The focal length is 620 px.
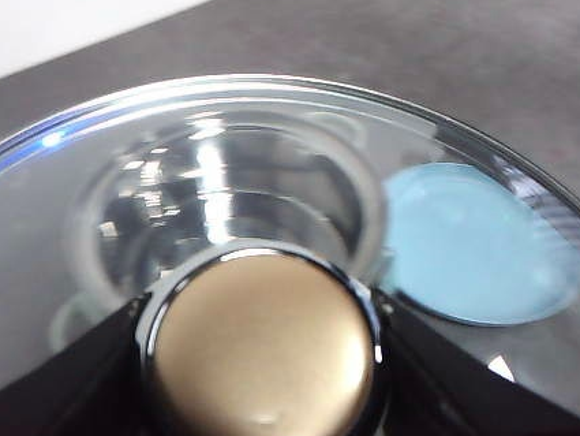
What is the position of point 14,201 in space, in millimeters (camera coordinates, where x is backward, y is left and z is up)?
(-189, 86, 5)

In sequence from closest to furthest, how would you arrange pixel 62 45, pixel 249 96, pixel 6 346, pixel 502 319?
pixel 6 346 < pixel 249 96 < pixel 502 319 < pixel 62 45

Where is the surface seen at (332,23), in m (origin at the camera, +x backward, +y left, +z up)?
(-0.877, -0.060, 0.277)

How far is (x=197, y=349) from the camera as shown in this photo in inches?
4.02

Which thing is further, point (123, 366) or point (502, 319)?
point (502, 319)

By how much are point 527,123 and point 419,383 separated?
2.223ft

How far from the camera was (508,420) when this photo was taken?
8.3 cm

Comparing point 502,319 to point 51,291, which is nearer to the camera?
point 51,291

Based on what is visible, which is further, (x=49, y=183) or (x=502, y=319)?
(x=502, y=319)

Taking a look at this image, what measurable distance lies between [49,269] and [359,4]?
2.655ft

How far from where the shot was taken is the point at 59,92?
0.793 m

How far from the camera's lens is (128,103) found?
0.205 metres

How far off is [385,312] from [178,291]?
0.128 feet

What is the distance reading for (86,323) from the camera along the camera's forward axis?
18.6 cm

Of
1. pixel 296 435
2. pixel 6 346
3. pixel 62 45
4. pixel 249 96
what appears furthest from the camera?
pixel 62 45

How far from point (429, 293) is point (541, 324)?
0.094m

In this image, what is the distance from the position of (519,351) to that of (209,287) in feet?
1.575

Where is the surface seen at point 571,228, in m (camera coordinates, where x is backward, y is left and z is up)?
(-0.181, -0.080, -0.003)

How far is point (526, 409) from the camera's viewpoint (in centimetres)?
8.7

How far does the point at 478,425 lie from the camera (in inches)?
3.25

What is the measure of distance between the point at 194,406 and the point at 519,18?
882mm

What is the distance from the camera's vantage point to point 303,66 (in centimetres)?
80.8

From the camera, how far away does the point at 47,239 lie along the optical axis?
193 mm
